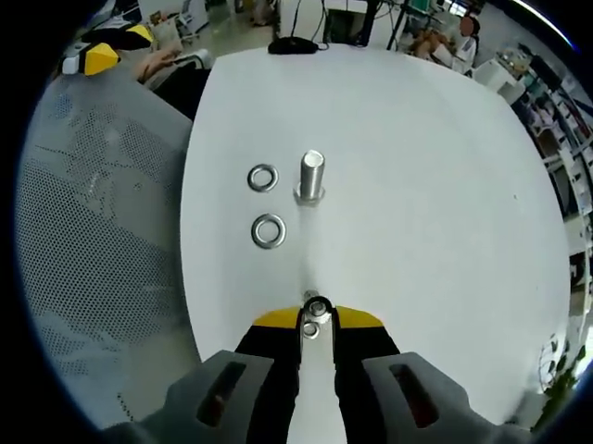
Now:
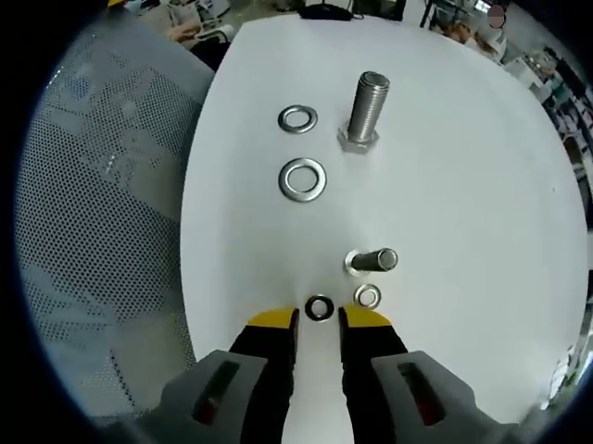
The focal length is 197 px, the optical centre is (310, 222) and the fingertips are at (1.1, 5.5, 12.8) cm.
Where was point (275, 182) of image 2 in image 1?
[249, 235]
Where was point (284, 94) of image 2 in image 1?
[251, 153]
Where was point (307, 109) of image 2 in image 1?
[269, 168]
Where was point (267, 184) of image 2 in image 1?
[243, 237]
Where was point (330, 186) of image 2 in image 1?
[290, 235]
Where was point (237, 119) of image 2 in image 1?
[215, 178]
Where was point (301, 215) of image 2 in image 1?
[270, 259]
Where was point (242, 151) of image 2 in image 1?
[221, 208]
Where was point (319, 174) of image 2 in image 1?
[280, 226]
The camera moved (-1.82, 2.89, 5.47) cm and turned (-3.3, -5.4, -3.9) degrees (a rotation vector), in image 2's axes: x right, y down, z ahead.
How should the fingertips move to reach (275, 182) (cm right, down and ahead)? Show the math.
Match in image 1: (249, 235)
Lens distortion: small
With the camera's turn undone = (249, 235) rotated by (3.3, 5.4, 3.9) degrees = (269, 220)
Disparity in y = 220 - 182 = 38 px
Pixels from centre = 220 - 222 = -2 px
Depth = (focal length * move down - pixels from centre * move ahead) / disparity = (197 * 2.89 - (-2) * 5.47) / 38 = (569.33 - (-10.94)) / 38 = 580.27 / 38 = 15.3 cm
Right of the camera = (x - centre x) * depth / focal length = (275 - 310) * 15.3 / 197 = -2.7 cm
Down from the camera = (y - centre y) * depth / focal length = (182 - 222) * 15.3 / 197 = -3.1 cm
From the fingertips = (right, down, depth) - fingertips = (-2.7, -3.1, 15.3) - (1.1, 5.5, 12.8) = (-3.8, -8.6, 2.5) cm
Would closing now pinch that exact spot? no
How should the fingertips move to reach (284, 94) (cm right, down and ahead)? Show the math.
Match in image 1: (251, 153)
Lens distortion: too large to triangulate
Estimated depth: about 17.3 cm
Right of the camera: about -2.7 cm
Down from the camera: about -13.4 cm
From the fingertips = (right, down, depth) - fingertips = (-2.7, -13.4, 17.3) - (1.1, 5.5, 12.8) = (-3.8, -18.9, 4.5) cm
Would closing now pinch that exact spot? no
